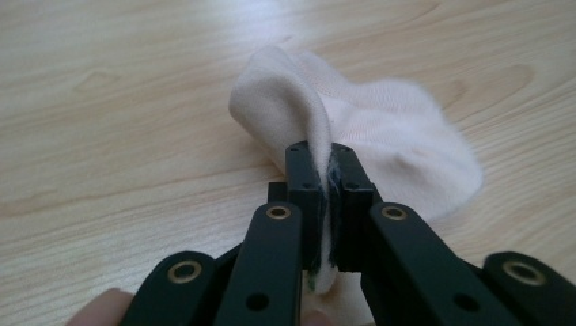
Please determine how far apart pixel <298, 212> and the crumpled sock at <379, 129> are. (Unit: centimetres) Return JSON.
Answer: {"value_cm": 5.9}
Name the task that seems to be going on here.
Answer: Grasping a soft cloth item
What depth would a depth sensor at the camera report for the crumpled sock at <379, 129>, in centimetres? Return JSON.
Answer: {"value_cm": 11.3}
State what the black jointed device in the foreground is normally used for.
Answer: Gripping and picking up objects
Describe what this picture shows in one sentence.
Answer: A black two-jawed gripper pinches a crumpled, pale cream piece of fabric that looks like a sock, on a light wood-grain surface.
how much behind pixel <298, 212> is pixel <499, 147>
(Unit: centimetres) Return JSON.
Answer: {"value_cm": 6.3}
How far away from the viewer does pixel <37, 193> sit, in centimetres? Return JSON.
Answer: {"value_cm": 11.6}
